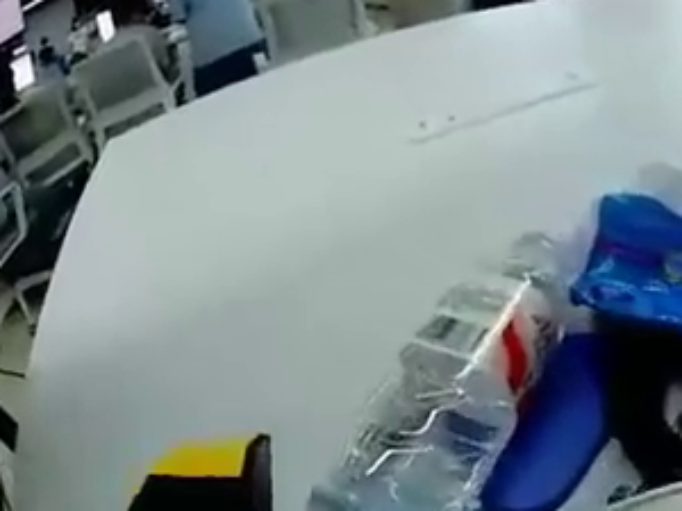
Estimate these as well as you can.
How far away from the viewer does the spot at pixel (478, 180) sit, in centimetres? 40.4cm
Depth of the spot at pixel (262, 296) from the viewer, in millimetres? 361mm
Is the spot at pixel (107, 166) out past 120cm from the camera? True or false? false
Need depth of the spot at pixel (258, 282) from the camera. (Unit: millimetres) 376mm
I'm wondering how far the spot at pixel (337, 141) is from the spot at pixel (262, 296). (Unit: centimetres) 26.1cm
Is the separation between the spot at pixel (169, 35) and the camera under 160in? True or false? true
